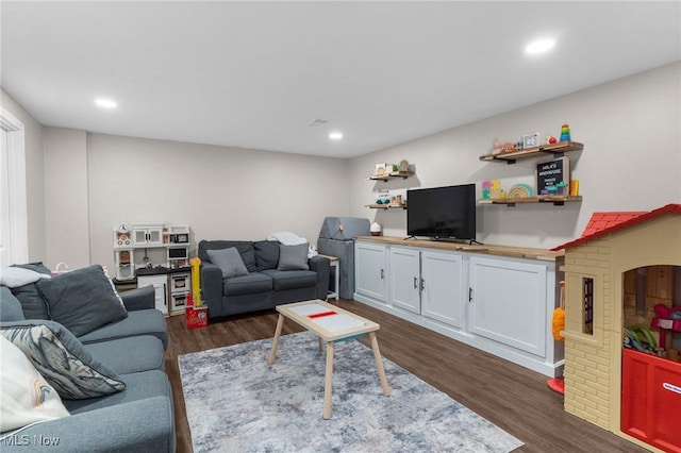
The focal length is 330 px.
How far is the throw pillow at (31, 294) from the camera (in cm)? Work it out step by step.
Endpoints: (31, 262), (32, 319)
Physical size ≈ 35.5 cm
Size in pixels = √((32 − 31)² + (319 − 262)²) = 57 px
Depth = focal length × physical size / size in pixels = 330 × 35.5 / 57 = 205.5 cm
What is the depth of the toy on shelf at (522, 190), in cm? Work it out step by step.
Endpoints: (508, 192), (533, 191)
Physical size ≈ 25.2 cm
Size in pixels = √((533 − 508)² + (192 − 191)²) = 25 px
Depth = focal length × physical size / size in pixels = 330 × 25.2 / 25 = 332.6 cm
